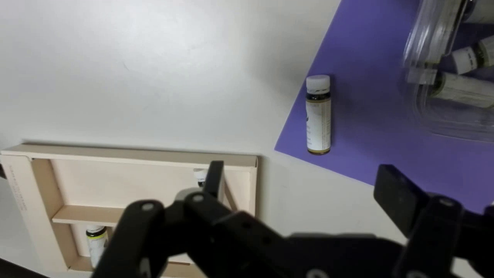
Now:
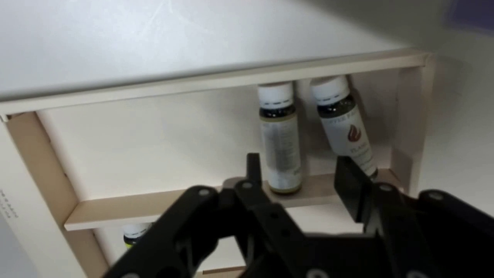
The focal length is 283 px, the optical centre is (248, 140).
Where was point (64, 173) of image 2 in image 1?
[58, 188]
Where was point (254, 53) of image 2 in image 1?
[173, 144]
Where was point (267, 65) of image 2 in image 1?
[179, 152]
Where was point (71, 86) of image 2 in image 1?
[69, 143]
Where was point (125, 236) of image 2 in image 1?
[87, 231]
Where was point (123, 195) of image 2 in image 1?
[91, 206]
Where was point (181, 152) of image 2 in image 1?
[128, 188]
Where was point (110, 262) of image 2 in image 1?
[78, 247]
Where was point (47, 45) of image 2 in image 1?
[60, 122]
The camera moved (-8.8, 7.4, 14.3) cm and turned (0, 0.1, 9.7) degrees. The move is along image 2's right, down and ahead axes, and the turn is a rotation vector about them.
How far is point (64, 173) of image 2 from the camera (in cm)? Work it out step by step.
Match in image 1: (58, 188)
Lens distortion: small
Without the rotation = (58, 188) rotated by (0, -0.1, -9.7) degrees = (68, 219)
Disparity in y = 219 - 173 = 46 px
Pixels from centre = 219 - 140 = 79 px
Depth = (focal length * move down - pixels from centre * move ahead) / disparity = (283 * 7.4 - 79 * 14.3) / 46 = (2094.2 - 1129.7) / 46 = 964.5 / 46 = 21.0 cm
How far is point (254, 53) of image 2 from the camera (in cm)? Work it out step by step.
Match in image 1: (173, 144)
Lens distortion: small
Without the rotation = (173, 144) rotated by (0, -0.1, -9.7) degrees = (174, 157)
Disparity in y = 157 - 53 = 104 px
Pixels from centre = 157 - 140 = 17 px
Depth = (focal length * move down - pixels from centre * move ahead) / disparity = (283 * 7.4 - 17 * 14.3) / 104 = (2094.2 - 243.1) / 104 = 1851.1 / 104 = 17.8 cm
